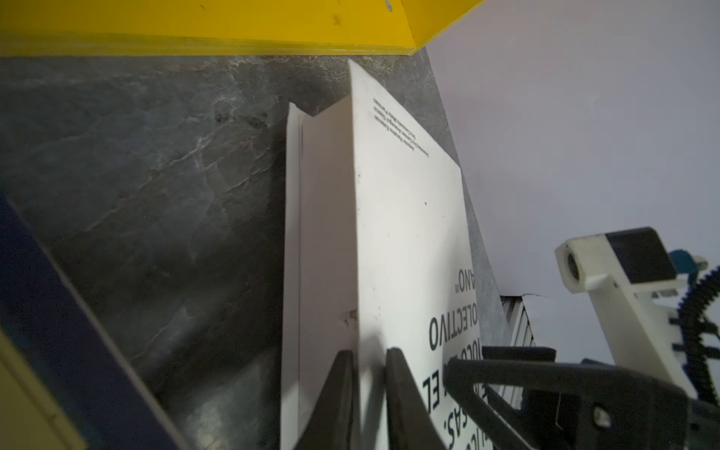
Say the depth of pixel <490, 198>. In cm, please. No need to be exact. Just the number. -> 37
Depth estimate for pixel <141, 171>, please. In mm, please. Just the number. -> 102
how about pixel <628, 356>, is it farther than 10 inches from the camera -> No.
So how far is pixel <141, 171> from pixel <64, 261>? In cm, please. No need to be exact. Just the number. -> 4
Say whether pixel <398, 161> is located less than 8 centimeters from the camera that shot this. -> No.
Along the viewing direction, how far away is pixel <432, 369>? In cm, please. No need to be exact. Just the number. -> 13
